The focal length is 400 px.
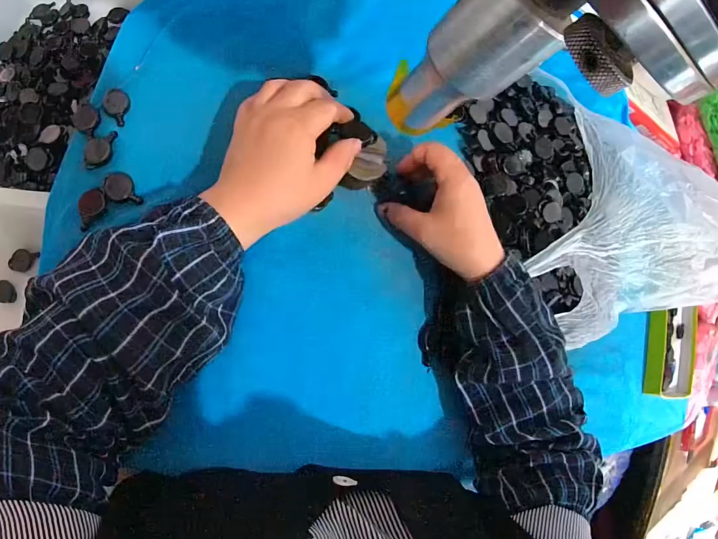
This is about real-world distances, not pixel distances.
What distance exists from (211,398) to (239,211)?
0.462ft

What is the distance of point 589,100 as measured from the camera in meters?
0.518

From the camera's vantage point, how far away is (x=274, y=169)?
0.251m

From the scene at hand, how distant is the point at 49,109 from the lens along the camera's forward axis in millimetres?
298

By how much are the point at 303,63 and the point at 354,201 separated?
0.456ft

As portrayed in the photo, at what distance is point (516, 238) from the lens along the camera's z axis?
1.270 feet

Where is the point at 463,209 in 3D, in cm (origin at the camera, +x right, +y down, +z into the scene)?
(8.5, -4.7, 31.0)

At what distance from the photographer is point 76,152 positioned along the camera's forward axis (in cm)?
26.5

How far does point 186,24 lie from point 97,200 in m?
0.185

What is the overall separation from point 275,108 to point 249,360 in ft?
0.617

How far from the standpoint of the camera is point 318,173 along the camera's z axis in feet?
0.878

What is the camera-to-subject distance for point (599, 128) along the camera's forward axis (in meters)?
0.392

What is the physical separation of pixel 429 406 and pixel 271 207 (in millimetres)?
221

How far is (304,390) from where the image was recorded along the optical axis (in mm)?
305

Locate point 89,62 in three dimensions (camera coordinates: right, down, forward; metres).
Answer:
(-0.293, -0.245, 0.339)

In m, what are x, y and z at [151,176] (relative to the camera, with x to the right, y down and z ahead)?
(-0.165, -0.077, 0.289)

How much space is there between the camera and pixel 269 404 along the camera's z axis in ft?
0.954
